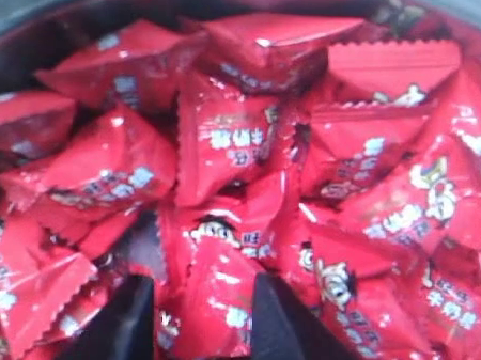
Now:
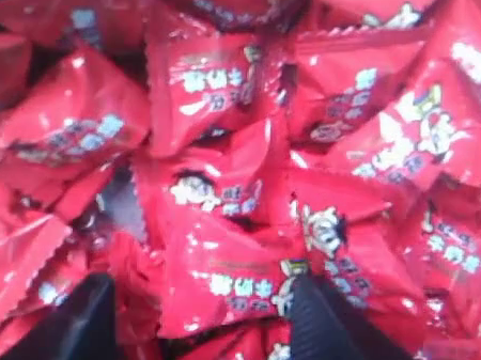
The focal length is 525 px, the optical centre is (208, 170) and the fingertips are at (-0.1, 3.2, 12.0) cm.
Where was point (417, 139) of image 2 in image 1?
[425, 206]
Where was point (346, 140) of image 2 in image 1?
[356, 200]
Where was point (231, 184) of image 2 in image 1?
[250, 229]
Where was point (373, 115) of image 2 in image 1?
[381, 180]
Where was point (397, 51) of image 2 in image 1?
[403, 124]
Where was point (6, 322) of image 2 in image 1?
[30, 350]
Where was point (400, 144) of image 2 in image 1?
[409, 210]
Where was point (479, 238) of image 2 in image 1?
[475, 296]
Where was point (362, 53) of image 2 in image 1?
[372, 124]
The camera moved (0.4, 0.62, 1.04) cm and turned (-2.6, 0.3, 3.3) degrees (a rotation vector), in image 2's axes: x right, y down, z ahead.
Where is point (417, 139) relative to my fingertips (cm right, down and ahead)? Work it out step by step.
In image 1: (425, 206)
Lens distortion: small
With the camera's turn undone = (425, 206) rotated by (2.6, -0.3, -3.3) degrees = (422, 170)
Parallax in y = 170 - 139 = 31 px
Pixels from centre = 170 - 170 = 0 px
Depth = (focal length * move down - pixels from centre * move ahead) / parallax = (525 * 0.62 - 0 * 1.04) / 31 = (325.5 - 0) / 31 = 325.5 / 31 = 10.5 cm
Right of the camera = (x - centre x) * depth / focal length = (417 - 208) * 10.5 / 525 = 4.2 cm
Down from the camera = (y - centre y) * depth / focal length = (139 - 170) * 10.5 / 525 = -0.6 cm
Offset = (right, down, depth) - fingertips = (4.2, -0.6, 10.5) - (-0.1, 3.2, 12.0) = (4.3, -3.8, -1.5) cm
Between the fingers? no
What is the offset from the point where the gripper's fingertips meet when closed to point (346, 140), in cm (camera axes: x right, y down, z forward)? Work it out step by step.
In image 1: (356, 200)
Lens distortion: small
With the camera's turn undone = (356, 200) rotated by (2.6, -0.3, -3.3) degrees = (354, 168)
Parallax in y = 168 - 140 = 28 px
Pixels from centre = 168 - 170 = -2 px
Depth = (focal length * move down - pixels from centre * move ahead) / parallax = (525 * 0.62 - (-2) * 1.04) / 28 = (325.5 - (-2.08)) / 28 = 327.58 / 28 = 11.7 cm
Right of the camera = (x - centre x) * depth / focal length = (346 - 208) * 11.7 / 525 = 3.1 cm
Down from the camera = (y - centre y) * depth / focal length = (140 - 170) * 11.7 / 525 = -0.7 cm
Offset = (right, down, depth) - fingertips = (3.1, -0.7, 11.7) - (-0.1, 3.2, 12.0) = (3.2, -3.9, -0.3) cm
Between the fingers? no
